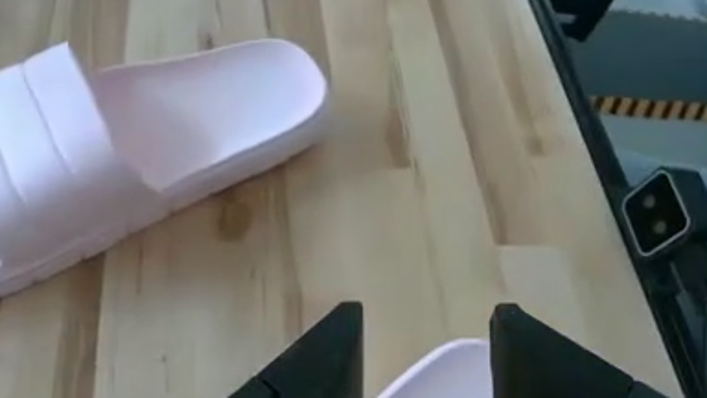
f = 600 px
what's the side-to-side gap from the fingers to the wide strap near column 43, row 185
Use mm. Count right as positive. -162
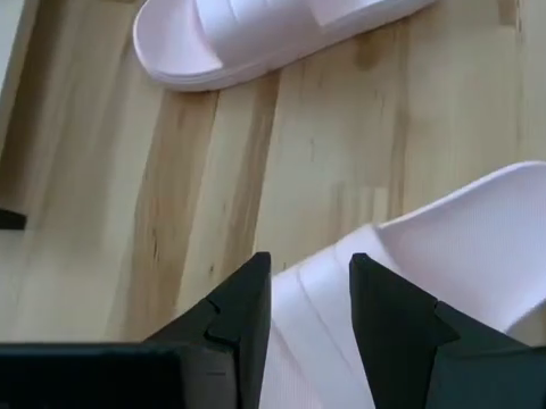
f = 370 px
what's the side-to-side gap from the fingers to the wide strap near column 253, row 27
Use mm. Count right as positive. -30
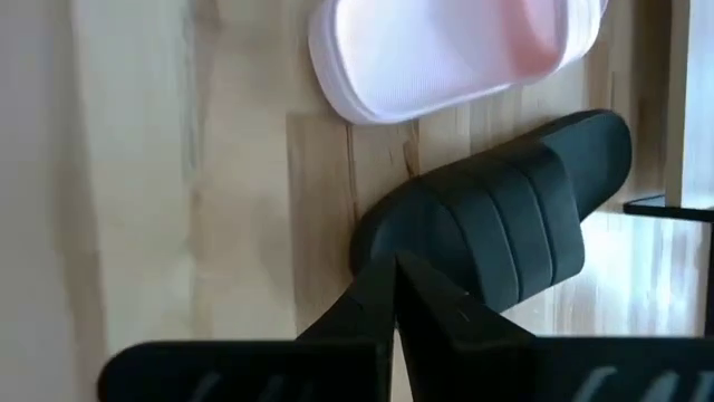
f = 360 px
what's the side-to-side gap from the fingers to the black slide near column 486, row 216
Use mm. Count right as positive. 57
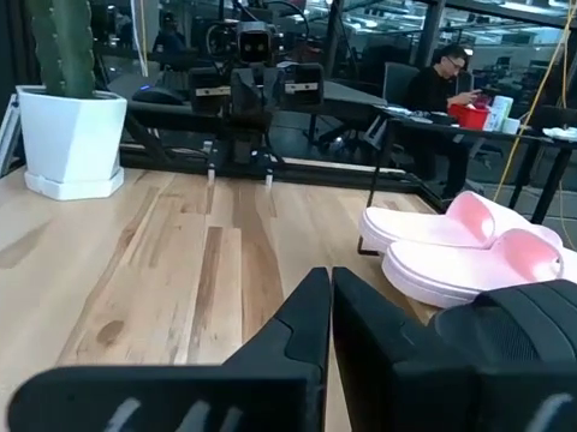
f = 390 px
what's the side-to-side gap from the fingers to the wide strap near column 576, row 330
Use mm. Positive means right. 179
